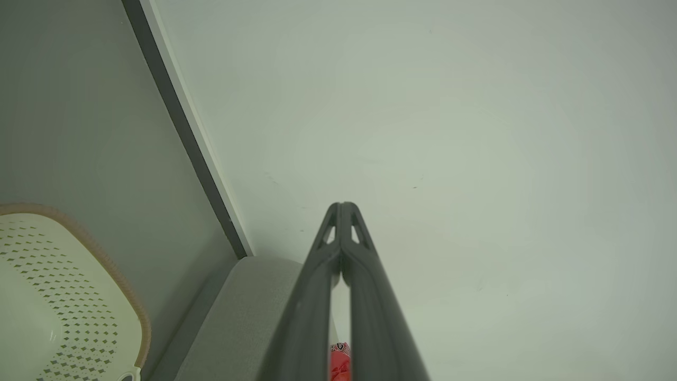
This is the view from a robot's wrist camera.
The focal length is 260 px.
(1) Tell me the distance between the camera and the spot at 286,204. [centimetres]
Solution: 73.3 cm
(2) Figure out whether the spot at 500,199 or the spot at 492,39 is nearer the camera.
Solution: the spot at 492,39
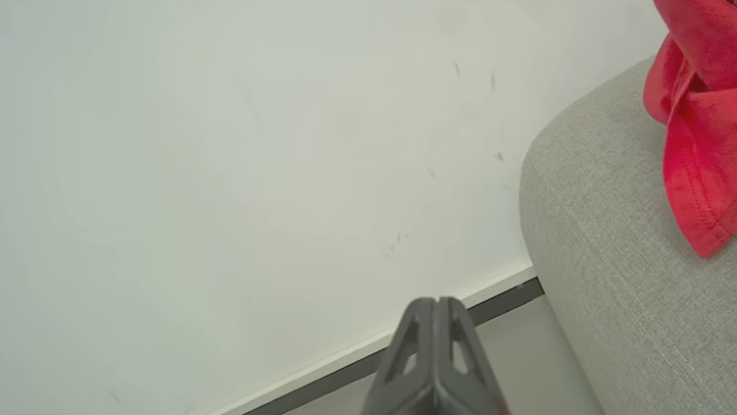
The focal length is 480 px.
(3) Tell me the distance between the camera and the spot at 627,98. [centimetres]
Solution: 39.9 cm
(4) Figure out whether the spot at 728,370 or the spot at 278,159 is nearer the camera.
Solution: the spot at 728,370
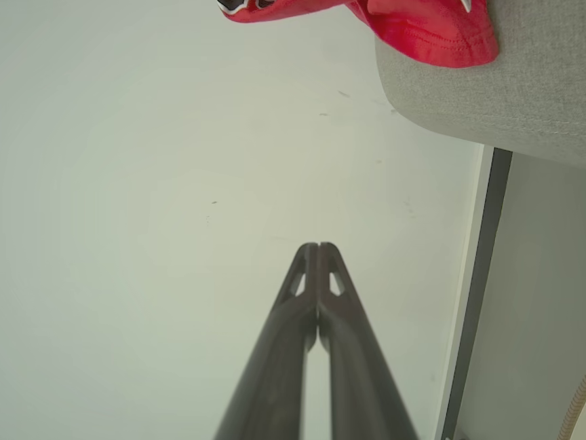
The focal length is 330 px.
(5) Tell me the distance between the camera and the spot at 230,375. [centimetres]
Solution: 77.6 cm
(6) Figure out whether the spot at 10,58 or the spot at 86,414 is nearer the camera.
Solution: the spot at 10,58
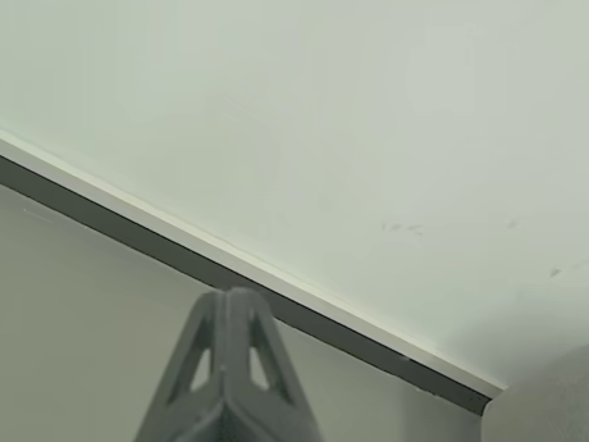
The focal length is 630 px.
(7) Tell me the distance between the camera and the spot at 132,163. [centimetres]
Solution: 71.4 cm
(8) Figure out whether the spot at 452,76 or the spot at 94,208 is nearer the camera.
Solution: the spot at 452,76
